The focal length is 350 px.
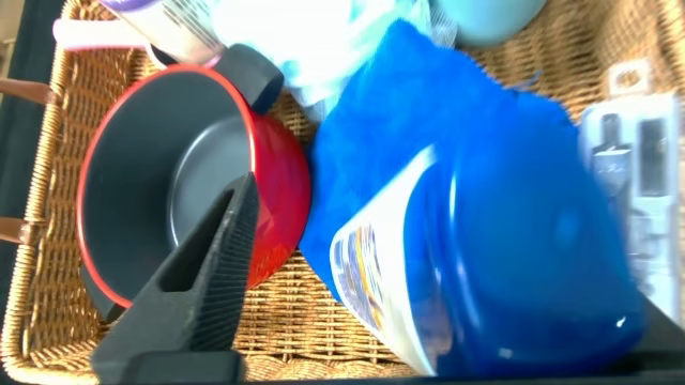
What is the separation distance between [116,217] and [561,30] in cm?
33.0

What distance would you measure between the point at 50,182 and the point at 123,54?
0.149m

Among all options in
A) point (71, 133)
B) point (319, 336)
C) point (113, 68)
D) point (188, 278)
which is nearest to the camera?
point (188, 278)

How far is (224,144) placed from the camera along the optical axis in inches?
11.09

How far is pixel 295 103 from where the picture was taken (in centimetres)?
28.1

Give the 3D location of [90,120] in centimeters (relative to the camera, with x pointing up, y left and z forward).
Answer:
(6.2, 21.3, 29.8)

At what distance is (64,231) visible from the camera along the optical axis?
0.271 metres

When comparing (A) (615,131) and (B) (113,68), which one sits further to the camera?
(B) (113,68)

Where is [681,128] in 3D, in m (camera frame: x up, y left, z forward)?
(0.027, -0.152, 0.151)

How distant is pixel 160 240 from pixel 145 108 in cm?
10.2

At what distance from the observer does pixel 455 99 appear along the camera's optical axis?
6.79 inches

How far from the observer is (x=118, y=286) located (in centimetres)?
21.1

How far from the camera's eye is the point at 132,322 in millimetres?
74

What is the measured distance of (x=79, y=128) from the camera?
289 millimetres

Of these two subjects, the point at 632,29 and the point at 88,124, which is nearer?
the point at 632,29

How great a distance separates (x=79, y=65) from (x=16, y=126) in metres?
0.168

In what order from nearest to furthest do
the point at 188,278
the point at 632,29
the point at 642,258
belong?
1. the point at 188,278
2. the point at 642,258
3. the point at 632,29

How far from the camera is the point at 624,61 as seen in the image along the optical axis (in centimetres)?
17.9

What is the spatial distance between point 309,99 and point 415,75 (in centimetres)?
7.9

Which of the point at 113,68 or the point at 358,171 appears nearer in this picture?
the point at 358,171

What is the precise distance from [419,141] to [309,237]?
0.089 meters

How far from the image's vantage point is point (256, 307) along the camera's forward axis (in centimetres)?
25.4

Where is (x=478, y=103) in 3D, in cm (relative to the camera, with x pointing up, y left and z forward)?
(4.3, -7.1, 17.0)
